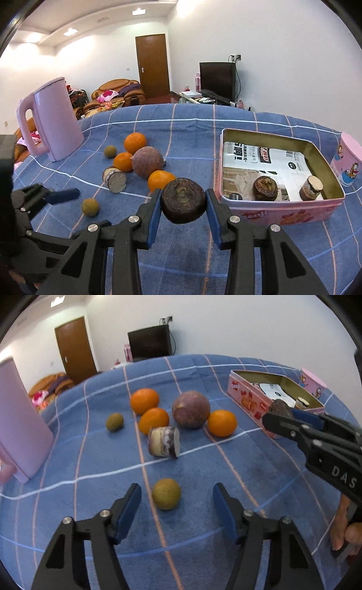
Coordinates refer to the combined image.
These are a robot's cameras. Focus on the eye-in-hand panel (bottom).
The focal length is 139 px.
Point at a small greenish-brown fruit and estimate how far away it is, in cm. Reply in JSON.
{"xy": [166, 494], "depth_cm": 10.8}
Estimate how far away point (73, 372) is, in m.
2.554
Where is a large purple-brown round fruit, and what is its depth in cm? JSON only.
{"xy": [191, 409], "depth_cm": 15.5}
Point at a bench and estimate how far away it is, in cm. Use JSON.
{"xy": [249, 467], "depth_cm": 13.9}
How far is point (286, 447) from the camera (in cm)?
15.4
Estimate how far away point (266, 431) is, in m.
0.175
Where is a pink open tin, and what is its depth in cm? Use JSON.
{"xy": [249, 397], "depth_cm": 19.3}
